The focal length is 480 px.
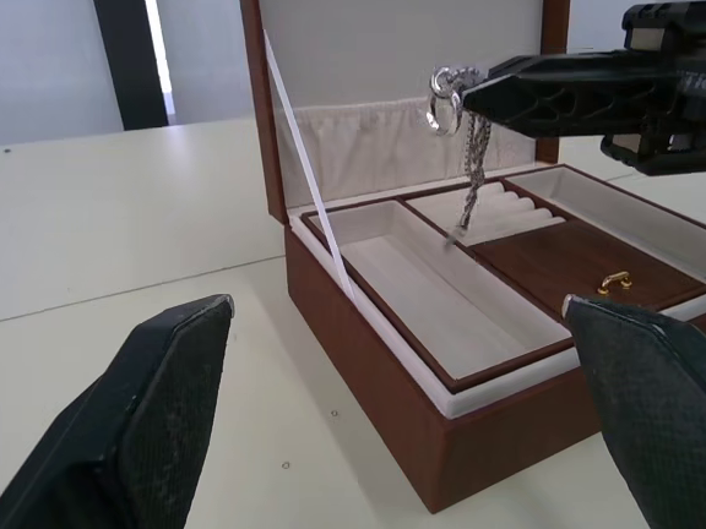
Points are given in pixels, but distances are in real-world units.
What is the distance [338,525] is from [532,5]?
35.3 cm

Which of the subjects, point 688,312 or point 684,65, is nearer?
point 684,65

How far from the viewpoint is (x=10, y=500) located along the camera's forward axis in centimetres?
5.3

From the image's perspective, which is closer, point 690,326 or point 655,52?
point 690,326

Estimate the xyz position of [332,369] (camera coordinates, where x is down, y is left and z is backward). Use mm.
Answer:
(56, 11, -258)

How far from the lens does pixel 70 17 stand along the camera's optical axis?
68.0 cm

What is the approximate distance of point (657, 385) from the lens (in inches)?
2.77

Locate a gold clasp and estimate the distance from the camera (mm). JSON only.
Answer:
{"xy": [615, 279], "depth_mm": 219}

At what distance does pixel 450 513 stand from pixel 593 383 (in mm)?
126

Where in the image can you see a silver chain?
(471, 176)

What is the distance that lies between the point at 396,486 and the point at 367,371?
49 millimetres

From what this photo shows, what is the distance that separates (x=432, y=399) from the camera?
0.171 metres

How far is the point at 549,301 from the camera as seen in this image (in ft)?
0.690

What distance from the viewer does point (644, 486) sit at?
7.4 centimetres

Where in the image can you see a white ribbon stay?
(307, 169)

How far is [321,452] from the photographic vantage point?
0.215m

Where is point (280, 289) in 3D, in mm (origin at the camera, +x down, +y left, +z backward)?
(17, 48, -324)

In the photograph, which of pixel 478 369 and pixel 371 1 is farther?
pixel 371 1

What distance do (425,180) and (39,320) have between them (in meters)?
0.266

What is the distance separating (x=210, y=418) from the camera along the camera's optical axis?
0.087 meters
